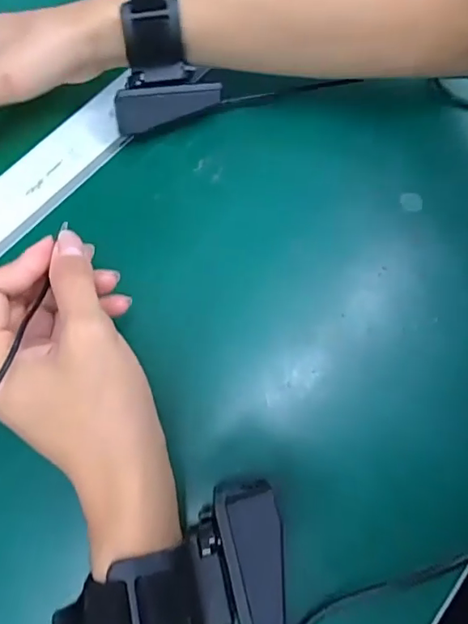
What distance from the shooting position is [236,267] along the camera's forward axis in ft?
1.256

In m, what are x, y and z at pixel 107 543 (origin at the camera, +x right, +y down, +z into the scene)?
(-0.053, 0.086, 0.217)

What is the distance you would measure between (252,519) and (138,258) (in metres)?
0.186

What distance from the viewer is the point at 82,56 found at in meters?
0.288

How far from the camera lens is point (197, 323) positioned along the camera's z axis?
0.370 meters

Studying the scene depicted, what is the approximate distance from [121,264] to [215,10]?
17.3cm

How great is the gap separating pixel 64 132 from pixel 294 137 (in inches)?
6.45

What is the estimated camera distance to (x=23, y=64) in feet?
0.905

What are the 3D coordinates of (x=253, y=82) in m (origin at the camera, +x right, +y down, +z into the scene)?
(0.010, -0.159, 0.337)

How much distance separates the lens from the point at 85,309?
0.228 m

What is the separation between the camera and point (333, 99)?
36.4 centimetres

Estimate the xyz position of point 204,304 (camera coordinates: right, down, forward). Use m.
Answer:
(-0.026, -0.012, 0.374)

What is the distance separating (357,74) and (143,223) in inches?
6.63

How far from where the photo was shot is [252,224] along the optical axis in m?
0.384

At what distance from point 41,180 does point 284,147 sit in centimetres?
17.4

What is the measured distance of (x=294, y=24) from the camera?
0.290m

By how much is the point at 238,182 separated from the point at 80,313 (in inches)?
7.37

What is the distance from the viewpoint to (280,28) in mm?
291
